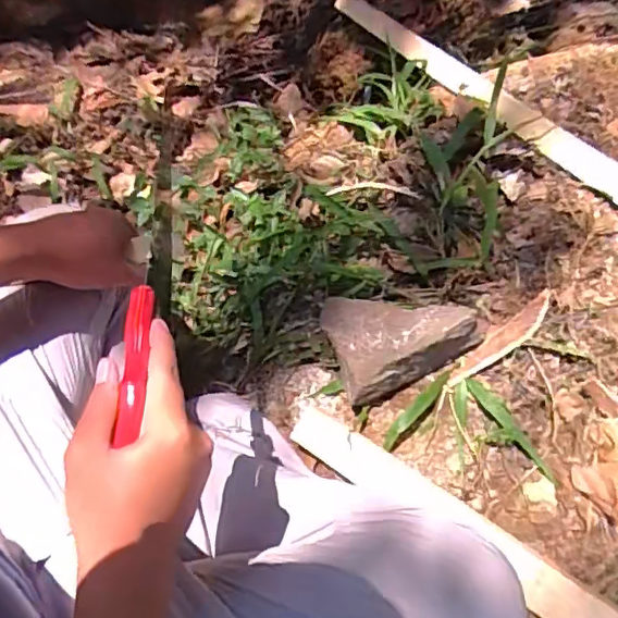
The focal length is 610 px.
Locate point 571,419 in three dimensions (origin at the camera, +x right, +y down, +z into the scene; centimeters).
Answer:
(29.3, 12.3, 68.2)

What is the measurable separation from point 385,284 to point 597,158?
0.310m

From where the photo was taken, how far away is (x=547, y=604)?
0.619 m

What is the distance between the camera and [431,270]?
746mm

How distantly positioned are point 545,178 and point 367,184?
22.9 cm

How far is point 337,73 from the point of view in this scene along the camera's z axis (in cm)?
121.5

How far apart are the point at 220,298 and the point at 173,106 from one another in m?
0.712

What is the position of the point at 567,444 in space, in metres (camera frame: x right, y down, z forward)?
(0.287, 0.151, 0.680)

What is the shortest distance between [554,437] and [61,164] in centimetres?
108.9

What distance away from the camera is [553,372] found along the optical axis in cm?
69.5

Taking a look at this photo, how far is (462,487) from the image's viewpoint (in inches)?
26.92

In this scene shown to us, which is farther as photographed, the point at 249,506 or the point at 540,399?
the point at 540,399

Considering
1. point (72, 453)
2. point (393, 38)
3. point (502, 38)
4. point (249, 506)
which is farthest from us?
point (502, 38)

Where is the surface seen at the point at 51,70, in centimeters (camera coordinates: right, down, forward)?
(-64.7, -60.1, 153.9)

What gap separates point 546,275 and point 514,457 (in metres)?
0.214

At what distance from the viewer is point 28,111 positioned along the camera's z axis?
4.651 feet

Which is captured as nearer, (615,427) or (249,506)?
(249,506)

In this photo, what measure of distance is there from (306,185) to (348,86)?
1.216 feet

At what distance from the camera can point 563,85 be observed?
83.7cm

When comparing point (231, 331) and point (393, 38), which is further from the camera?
point (393, 38)

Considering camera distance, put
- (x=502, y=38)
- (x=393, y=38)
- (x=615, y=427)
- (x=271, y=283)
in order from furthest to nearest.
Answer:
1. (x=502, y=38)
2. (x=393, y=38)
3. (x=271, y=283)
4. (x=615, y=427)

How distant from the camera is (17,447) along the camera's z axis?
508mm

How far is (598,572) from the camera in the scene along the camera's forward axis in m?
0.647
